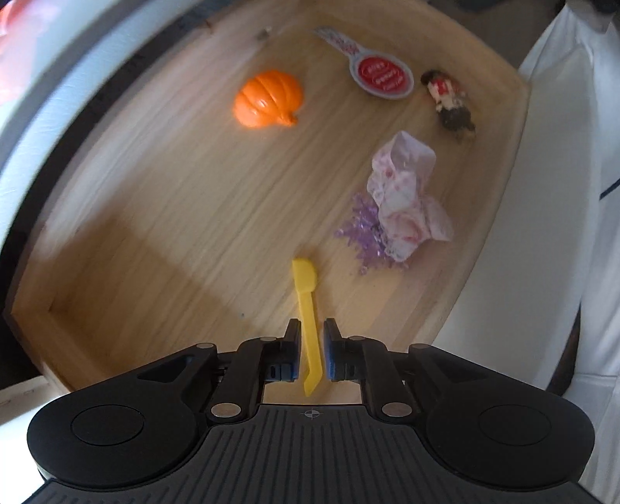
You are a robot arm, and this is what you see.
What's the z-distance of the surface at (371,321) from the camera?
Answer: 221mm
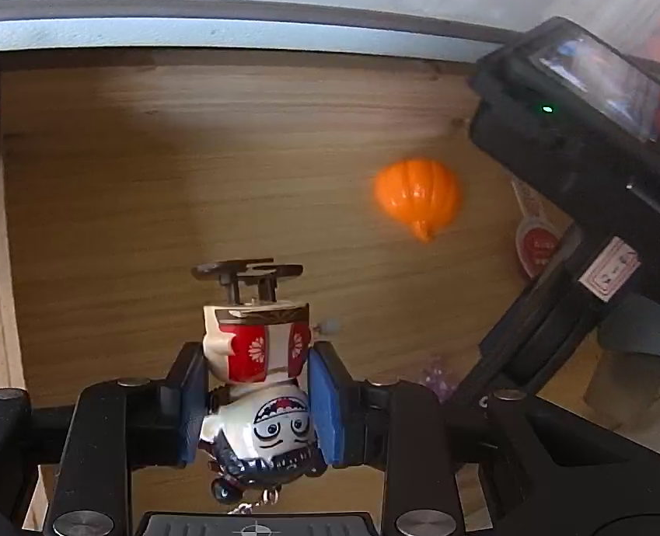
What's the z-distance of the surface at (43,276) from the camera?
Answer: 253mm
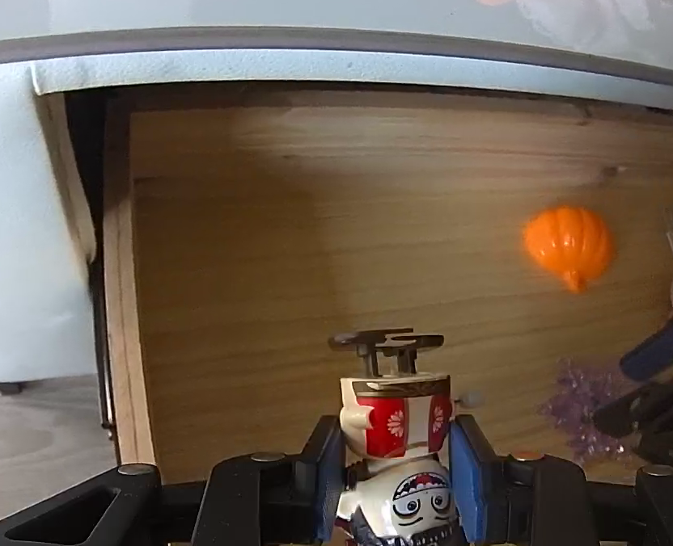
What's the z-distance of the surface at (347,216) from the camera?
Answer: 322mm
